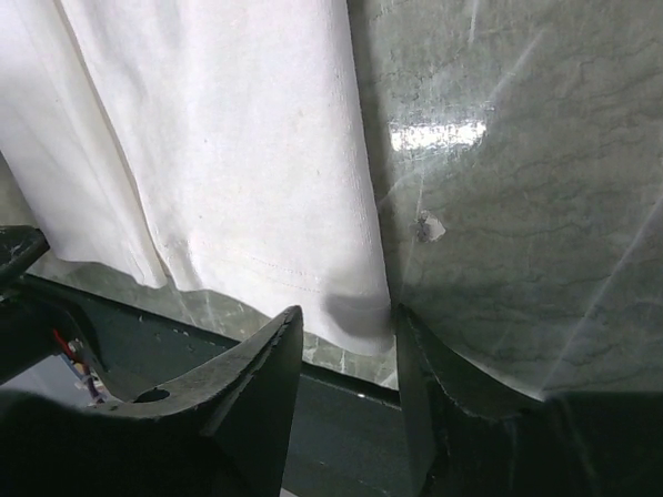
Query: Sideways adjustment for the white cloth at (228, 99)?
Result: left 39 millimeters
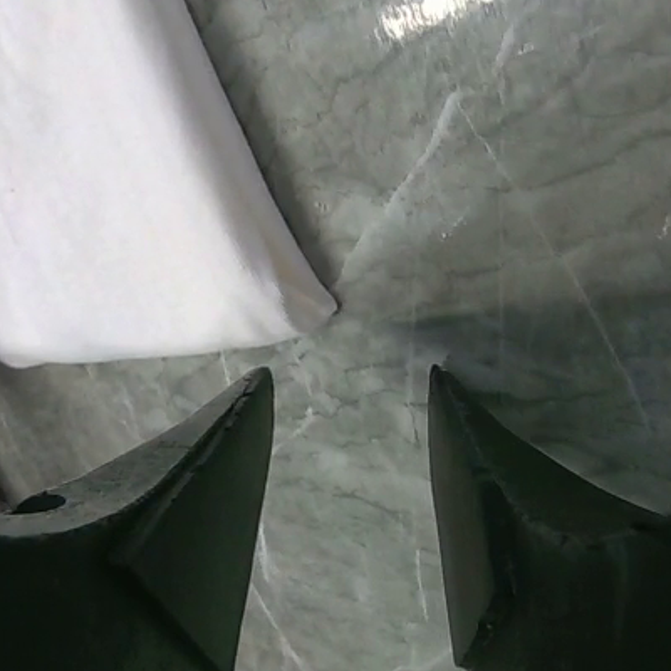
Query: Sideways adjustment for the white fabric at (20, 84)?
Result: left 93 millimeters
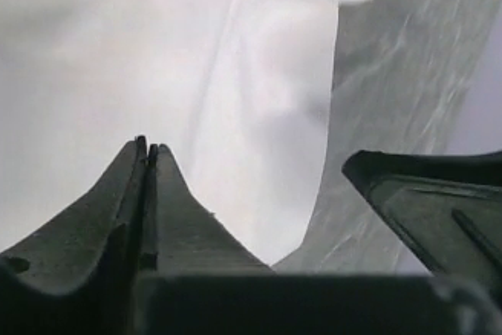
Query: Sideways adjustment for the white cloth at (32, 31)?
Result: left 45 millimeters
